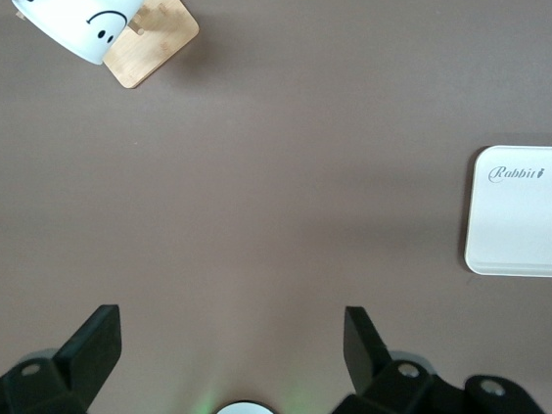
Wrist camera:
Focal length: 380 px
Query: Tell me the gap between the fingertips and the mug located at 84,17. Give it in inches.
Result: about 12.5 inches
